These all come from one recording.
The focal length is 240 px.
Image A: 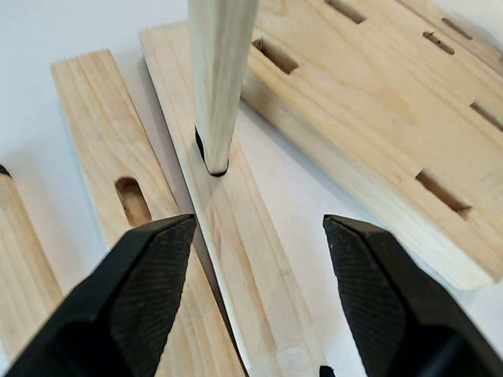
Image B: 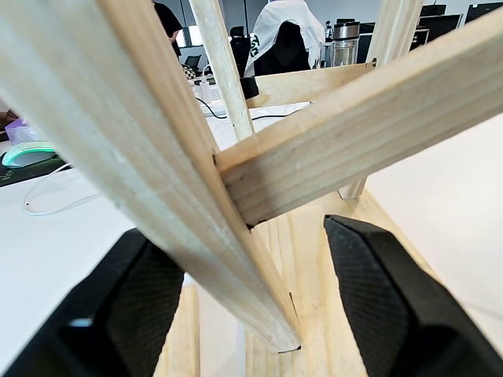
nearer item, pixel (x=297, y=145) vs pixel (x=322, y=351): Pixel (x=297, y=145).
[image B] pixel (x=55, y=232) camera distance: 28.7 centimeters.
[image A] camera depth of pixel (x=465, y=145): 15.0 centimeters.
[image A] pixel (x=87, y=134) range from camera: 12.7 centimeters.
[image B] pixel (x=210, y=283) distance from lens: 7.8 centimeters.
